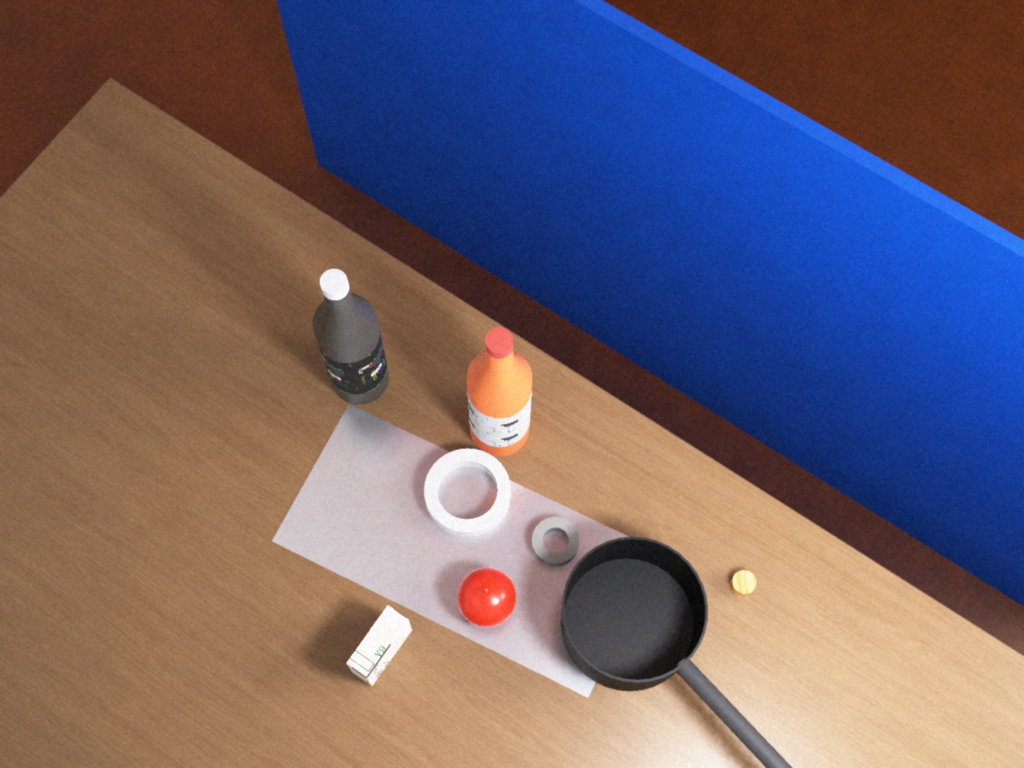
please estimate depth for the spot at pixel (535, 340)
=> 263 cm
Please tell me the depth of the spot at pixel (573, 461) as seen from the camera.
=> 175 cm
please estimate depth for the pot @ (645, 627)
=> 167 cm
